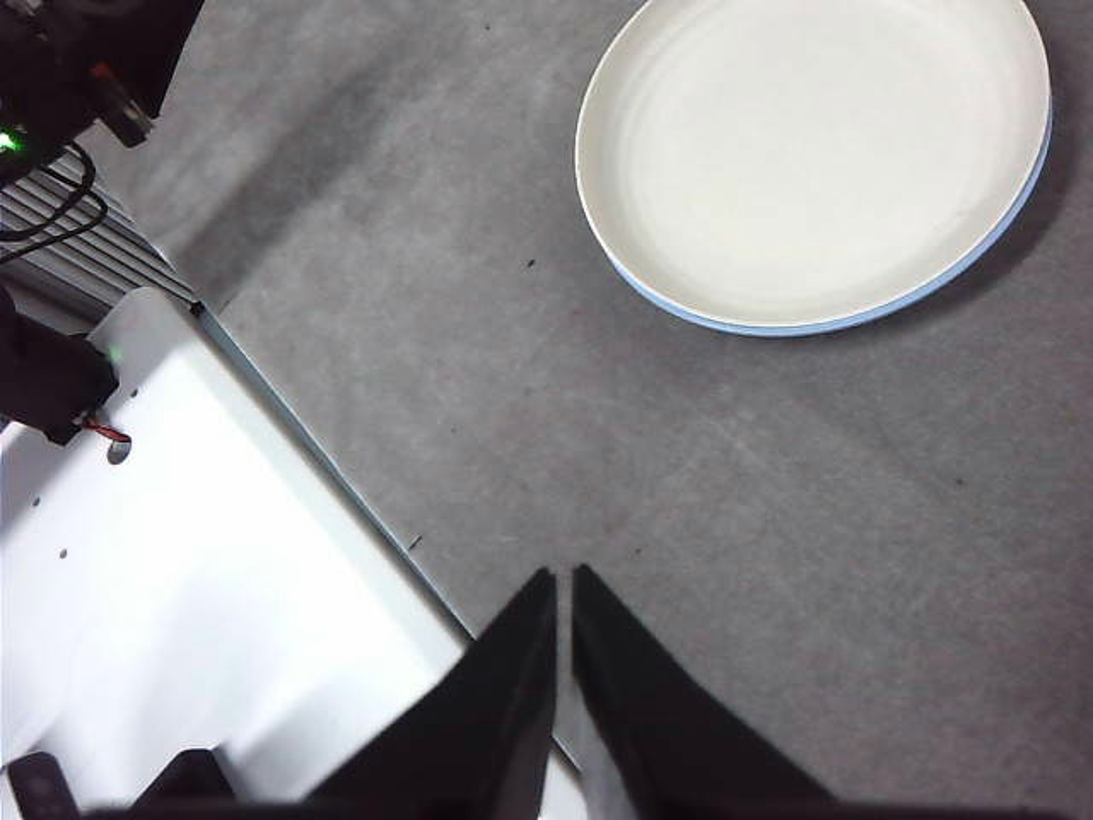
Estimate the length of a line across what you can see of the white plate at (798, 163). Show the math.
Real size ≈ 20.0 cm
Opposite edges: (576, 167), (1040, 167)
Size in the image = 1040 - 576 = 464 px
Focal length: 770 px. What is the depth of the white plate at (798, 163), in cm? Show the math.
Distance from the camera = focal length × real size / size in the image = 770 × 20.0 / 464 = 33.2 cm
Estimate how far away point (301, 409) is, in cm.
43.5
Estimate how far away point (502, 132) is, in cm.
45.0
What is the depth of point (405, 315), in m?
0.43
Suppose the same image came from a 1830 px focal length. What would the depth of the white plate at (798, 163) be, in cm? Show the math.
Distance from the camera = focal length × real size / size in the image = 1830 × 20.0 / 464 = 78.9 cm
